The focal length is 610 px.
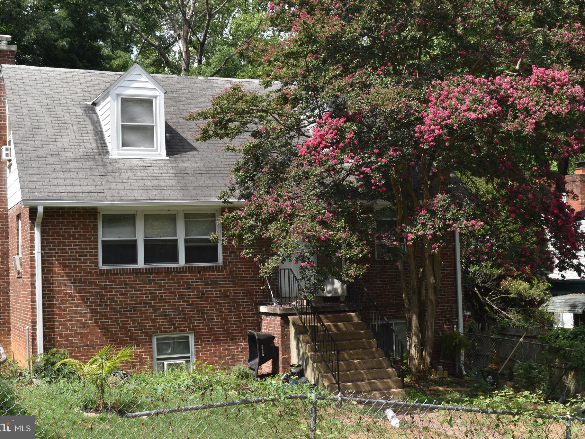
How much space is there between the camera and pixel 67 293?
12857 mm

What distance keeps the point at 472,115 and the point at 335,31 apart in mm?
3277

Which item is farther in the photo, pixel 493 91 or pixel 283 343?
pixel 283 343

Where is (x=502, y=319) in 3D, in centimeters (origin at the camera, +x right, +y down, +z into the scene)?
(664, 317, 1927)

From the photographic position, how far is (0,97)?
16306 mm

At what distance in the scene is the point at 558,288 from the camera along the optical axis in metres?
21.2

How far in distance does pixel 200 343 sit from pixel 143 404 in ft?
17.1

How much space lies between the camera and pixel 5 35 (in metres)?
16.5

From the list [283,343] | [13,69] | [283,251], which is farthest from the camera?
[13,69]

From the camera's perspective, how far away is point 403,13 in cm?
1188

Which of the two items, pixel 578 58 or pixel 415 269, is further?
pixel 415 269

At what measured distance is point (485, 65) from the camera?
13.0 m

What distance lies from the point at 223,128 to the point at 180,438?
7.17m

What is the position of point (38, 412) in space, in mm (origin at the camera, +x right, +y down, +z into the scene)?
(-2799, 2125, 6702)

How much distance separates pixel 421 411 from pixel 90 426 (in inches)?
222

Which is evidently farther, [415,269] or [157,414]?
[415,269]

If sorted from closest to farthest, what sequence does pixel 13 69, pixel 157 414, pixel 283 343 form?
pixel 157 414, pixel 283 343, pixel 13 69

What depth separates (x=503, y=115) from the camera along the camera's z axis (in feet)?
35.1

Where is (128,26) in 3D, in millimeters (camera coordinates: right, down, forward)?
(-8150, -9561, 30197)

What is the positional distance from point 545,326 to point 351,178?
802 cm

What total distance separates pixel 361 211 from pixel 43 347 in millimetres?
7412

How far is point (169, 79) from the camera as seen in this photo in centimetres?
1724

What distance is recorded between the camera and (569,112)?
412 inches
